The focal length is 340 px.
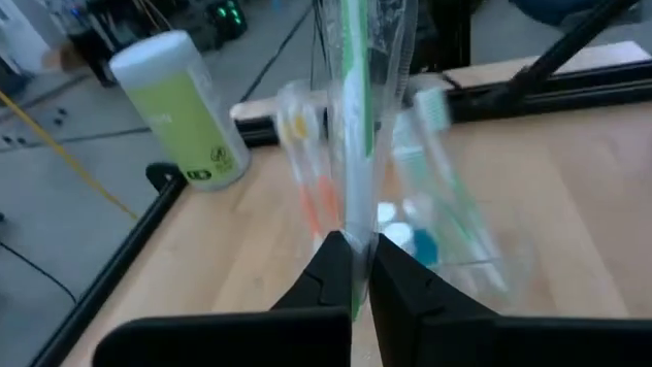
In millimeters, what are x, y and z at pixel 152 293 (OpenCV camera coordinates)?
(-208, 132, 399)

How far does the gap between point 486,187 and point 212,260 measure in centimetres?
34.1

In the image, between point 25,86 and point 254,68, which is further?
point 25,86

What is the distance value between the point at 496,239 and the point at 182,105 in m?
0.403

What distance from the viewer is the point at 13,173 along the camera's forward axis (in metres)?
3.084

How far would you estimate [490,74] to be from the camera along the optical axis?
0.553 metres

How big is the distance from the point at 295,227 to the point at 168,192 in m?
0.242

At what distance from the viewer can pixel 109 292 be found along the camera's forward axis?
41.5cm

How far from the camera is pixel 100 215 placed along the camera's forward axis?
2.136 meters

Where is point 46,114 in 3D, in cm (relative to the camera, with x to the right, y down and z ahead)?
(-350.9, -86.3, 421.1)

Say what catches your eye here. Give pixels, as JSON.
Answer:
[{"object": "clear wrapper", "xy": [357, 121]}]

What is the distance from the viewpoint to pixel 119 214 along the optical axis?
208.7 centimetres

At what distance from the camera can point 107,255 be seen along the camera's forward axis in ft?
5.930

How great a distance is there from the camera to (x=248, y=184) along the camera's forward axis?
516 millimetres

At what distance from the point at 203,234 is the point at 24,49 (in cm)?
606.8

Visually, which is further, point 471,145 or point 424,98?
point 471,145

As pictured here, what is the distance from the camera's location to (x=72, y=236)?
204.9 centimetres

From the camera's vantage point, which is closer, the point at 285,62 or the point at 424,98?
the point at 424,98
